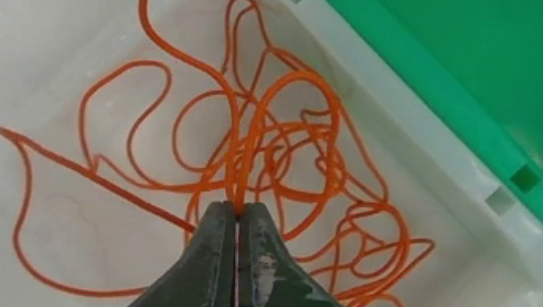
What's the depth of point column 179, row 274 in this frame in cm? Format: JSON
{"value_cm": 10.0}

From the camera, how far is point column 106, row 21 in cm? Format: JSON
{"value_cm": 29.3}

Range to point column 299, row 197 in cm? Format: JSON
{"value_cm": 28.3}

distance from camera to point column 332, row 185 in cm? Format: JSON
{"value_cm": 28.3}

distance from camera to point column 114, row 222 in cm? Format: JSON
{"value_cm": 29.1}

